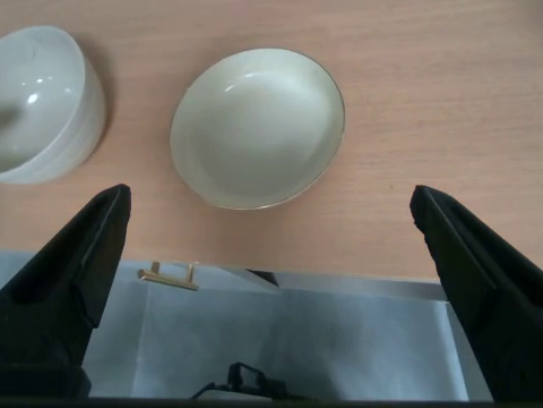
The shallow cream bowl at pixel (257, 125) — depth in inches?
13.4
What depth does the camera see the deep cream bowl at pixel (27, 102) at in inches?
15.1
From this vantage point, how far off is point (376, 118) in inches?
12.5
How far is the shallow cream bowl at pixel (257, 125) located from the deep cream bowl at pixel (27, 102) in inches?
10.2
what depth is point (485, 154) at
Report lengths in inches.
11.4
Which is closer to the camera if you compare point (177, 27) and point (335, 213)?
point (335, 213)
